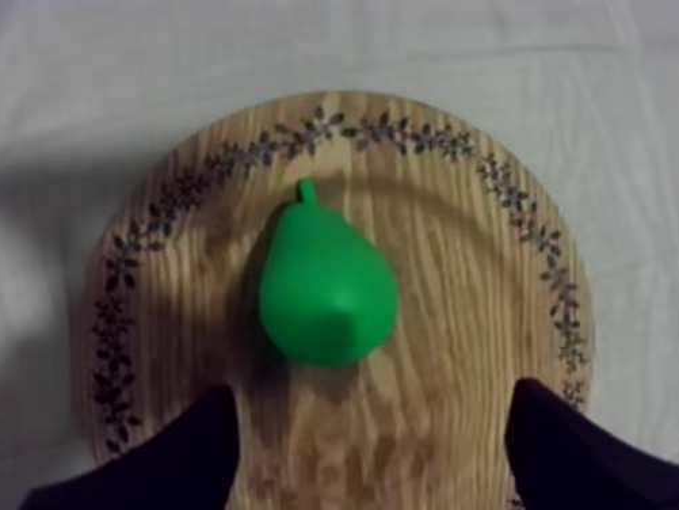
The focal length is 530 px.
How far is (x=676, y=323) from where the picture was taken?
35.4cm

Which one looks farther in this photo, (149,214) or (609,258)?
(609,258)

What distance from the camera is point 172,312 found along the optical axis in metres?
0.275

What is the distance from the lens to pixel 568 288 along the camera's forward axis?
317 mm

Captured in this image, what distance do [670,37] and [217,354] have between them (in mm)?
443

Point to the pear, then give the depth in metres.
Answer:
(327,285), 0.242 metres

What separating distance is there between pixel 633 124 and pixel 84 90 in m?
0.383

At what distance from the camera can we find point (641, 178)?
0.349 metres

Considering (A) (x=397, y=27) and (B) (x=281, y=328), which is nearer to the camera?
(B) (x=281, y=328)

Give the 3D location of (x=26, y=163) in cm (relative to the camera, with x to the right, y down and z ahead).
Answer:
(-18.3, -5.3, 26.3)

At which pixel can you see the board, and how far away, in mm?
(476, 312), 313 mm

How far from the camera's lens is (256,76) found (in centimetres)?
29.2

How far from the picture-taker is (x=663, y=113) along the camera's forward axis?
358 mm

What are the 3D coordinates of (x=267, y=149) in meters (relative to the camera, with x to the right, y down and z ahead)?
(-0.040, -0.058, 0.284)

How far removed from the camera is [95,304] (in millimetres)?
265

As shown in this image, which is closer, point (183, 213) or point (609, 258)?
point (183, 213)

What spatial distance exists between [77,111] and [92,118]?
0.036 ft

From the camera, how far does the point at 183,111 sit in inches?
11.16

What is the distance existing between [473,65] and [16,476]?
39.0 centimetres
